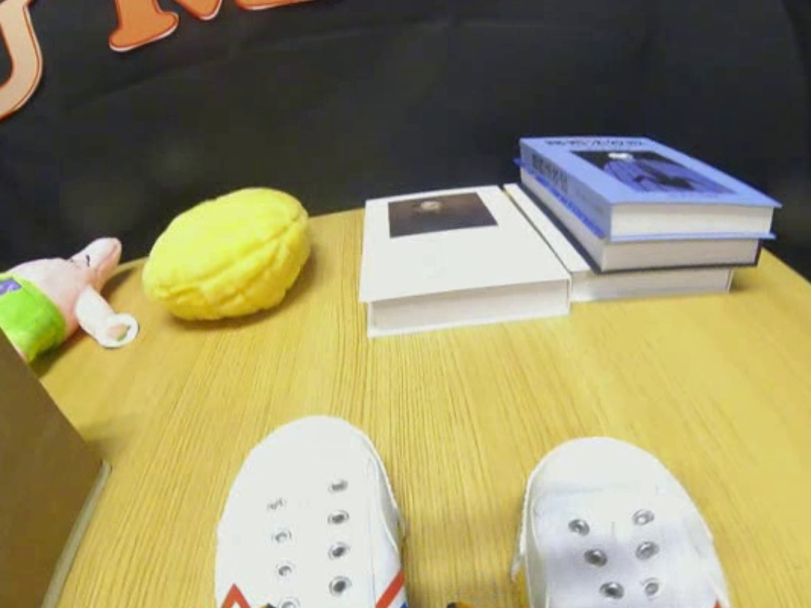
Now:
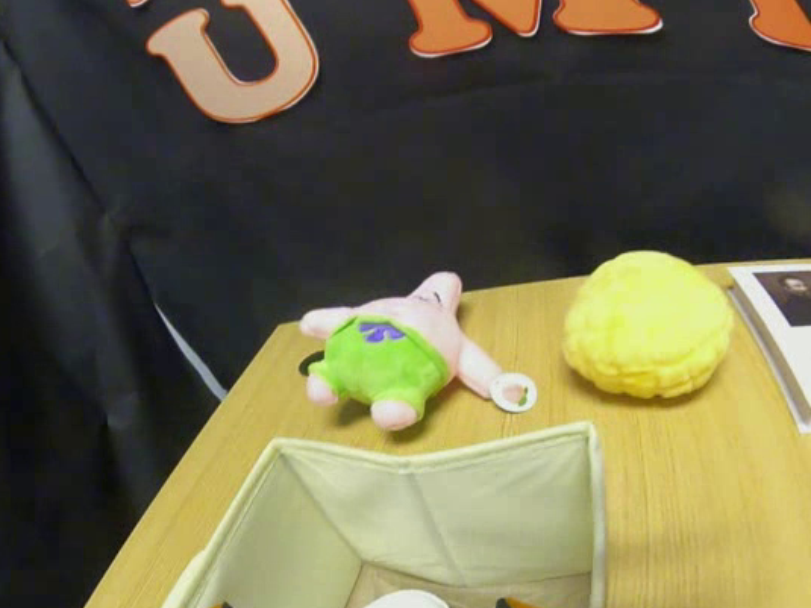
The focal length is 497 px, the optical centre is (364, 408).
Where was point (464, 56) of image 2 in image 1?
[154, 45]
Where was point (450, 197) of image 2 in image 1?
[134, 173]
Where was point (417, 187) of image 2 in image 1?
[108, 166]
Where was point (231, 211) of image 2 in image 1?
out of view
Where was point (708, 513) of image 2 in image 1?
[224, 415]
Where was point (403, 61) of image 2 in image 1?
[108, 56]
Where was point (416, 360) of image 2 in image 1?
[26, 307]
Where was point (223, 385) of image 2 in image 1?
out of view
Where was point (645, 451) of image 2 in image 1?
[193, 370]
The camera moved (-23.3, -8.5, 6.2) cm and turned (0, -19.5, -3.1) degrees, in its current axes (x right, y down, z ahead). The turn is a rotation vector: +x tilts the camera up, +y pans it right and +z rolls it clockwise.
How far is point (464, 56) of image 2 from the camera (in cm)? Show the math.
Match in image 1: (154, 45)
Lens distortion: too large to triangulate
Depth ~ 49.5 cm
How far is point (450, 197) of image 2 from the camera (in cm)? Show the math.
Match in image 1: (134, 173)
Lens distortion: too large to triangulate
Depth ~ 67.0 cm
